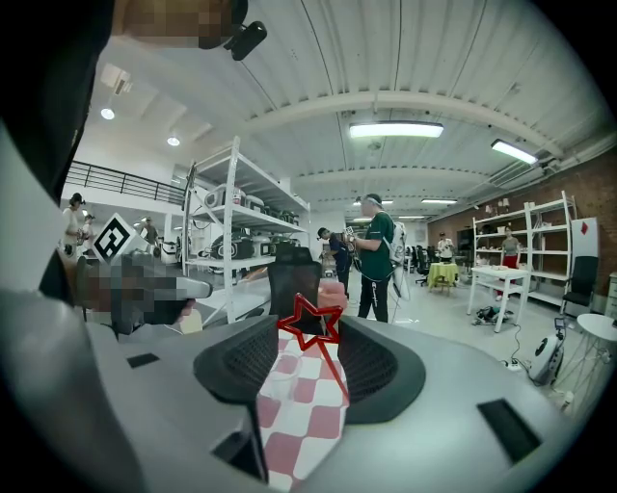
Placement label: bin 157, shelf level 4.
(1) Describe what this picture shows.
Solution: A wide-angle gripper view shows a red star-shaped stick above a checked surface, with people, shelves and tables in a big bright room behind it.
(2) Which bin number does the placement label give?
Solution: Bin 157
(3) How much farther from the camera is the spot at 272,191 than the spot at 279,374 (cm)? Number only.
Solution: 138
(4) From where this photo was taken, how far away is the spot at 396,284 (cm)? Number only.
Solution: 139
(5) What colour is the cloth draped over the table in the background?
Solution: The cloth is yellow-green.
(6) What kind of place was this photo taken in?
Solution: It was taken in a large indoor workshop-like room with shelves and tables.
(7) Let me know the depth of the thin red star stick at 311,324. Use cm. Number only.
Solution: 124
